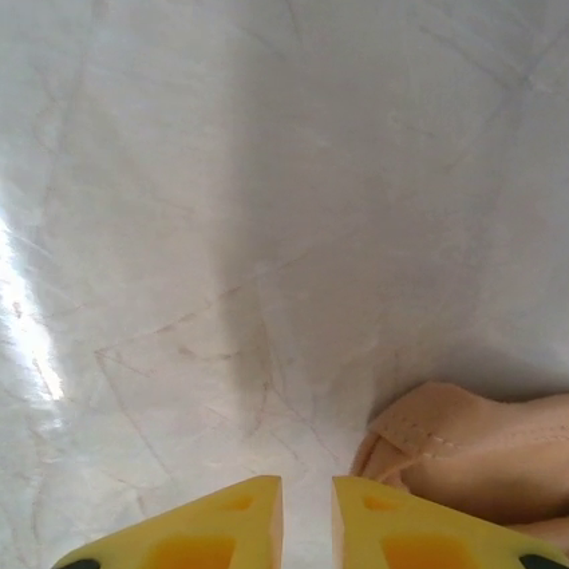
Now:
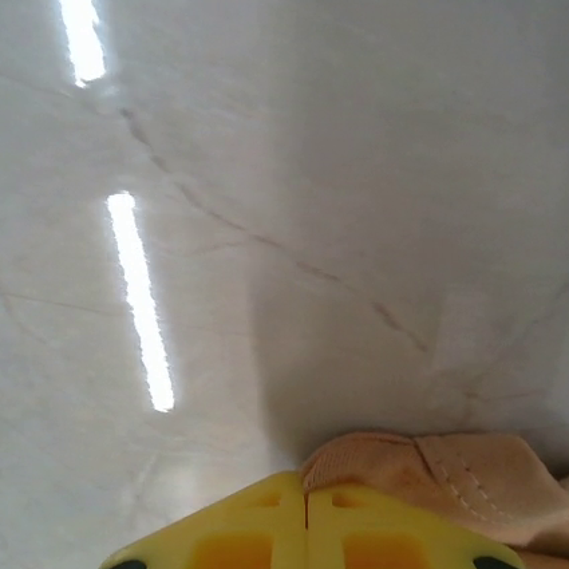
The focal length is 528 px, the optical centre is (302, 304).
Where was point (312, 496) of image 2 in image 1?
on the gripper
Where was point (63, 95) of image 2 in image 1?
out of view
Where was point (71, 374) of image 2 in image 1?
out of view
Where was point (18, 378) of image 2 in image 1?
out of view
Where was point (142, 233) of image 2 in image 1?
out of view
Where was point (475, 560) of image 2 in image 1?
on the gripper
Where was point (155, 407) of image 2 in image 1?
out of view
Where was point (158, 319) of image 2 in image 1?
out of view
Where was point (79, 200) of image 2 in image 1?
out of view
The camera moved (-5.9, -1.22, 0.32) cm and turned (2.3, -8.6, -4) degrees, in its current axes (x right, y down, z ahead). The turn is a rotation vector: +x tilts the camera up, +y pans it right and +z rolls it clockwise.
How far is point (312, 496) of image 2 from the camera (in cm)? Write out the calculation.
Same point in image 1: it moves with the camera, so can't triangulate
Estimated depth ≈ 8.0 cm
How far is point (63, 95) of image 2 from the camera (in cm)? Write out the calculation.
Same point in image 1: out of view, so can't triangulate
Estimated depth ≈ 6.3 cm
